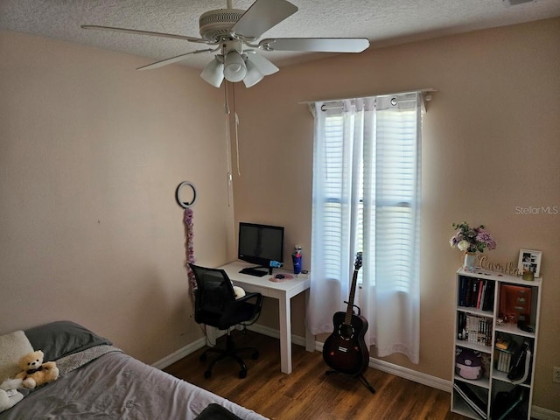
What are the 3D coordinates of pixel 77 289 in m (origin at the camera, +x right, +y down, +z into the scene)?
(-1.44, 0.56, 2.70)

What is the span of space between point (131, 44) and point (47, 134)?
84 cm

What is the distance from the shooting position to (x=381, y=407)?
8.96ft

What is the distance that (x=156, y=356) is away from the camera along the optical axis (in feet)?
10.7

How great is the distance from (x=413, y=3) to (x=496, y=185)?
130 cm

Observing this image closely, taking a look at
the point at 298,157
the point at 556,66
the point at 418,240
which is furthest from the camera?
the point at 298,157

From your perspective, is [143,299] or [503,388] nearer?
[503,388]

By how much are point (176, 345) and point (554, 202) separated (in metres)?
3.13

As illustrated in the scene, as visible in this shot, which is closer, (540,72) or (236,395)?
(540,72)

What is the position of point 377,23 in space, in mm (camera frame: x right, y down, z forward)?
(598, -1146, 2334)

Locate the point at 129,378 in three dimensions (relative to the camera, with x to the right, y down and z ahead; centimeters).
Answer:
(-85, 96, 216)

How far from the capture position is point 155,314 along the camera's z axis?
3246mm

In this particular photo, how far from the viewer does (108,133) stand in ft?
9.25

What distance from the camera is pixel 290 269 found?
364cm

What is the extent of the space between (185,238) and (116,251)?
0.68m

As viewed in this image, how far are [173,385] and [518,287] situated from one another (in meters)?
2.17

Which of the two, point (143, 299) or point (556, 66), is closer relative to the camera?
point (556, 66)

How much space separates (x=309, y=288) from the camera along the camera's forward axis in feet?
11.2

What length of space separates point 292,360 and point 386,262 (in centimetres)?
126

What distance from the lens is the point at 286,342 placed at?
10.3ft

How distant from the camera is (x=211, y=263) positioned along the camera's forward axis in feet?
12.3

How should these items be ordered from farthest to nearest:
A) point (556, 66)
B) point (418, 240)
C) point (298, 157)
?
point (298, 157) → point (418, 240) → point (556, 66)

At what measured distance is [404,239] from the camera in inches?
114
